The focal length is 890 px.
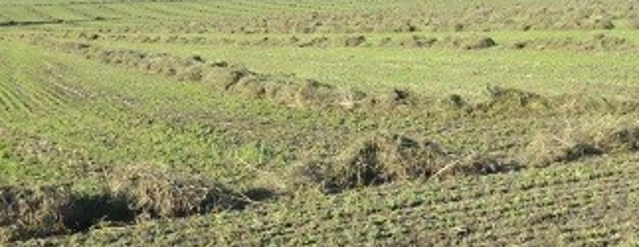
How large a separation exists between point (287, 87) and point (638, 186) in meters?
15.7

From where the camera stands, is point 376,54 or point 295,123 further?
point 376,54

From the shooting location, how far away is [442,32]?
58.0 metres

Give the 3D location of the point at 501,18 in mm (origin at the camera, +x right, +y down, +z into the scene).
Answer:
(12986, -7479, 62806)

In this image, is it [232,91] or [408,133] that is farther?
[232,91]

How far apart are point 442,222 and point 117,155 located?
376 inches

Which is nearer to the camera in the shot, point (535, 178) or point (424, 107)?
point (535, 178)

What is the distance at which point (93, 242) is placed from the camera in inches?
496

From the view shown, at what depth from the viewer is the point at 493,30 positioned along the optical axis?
2251 inches

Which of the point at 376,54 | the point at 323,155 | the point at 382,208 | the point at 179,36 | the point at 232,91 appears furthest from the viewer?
the point at 179,36

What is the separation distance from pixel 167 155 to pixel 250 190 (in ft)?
16.3

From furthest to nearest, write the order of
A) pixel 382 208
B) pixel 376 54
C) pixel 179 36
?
pixel 179 36
pixel 376 54
pixel 382 208

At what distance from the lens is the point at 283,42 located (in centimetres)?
6040

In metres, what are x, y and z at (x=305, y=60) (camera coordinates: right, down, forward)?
(-0.70, -3.26, 45.83)

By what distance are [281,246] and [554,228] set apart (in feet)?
12.1

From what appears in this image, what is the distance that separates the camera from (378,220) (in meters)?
12.9

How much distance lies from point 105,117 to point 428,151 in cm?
1295

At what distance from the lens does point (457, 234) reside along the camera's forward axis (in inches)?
474

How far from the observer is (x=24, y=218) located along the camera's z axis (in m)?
13.2

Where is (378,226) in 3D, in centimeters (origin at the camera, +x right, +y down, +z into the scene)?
(84, 146, 1261)

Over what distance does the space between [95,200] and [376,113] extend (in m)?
12.0

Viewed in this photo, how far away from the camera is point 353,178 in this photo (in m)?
15.6

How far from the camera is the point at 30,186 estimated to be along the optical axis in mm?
13976
